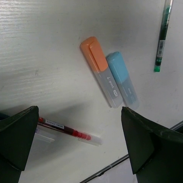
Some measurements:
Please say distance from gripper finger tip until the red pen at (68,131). 7.3 cm.
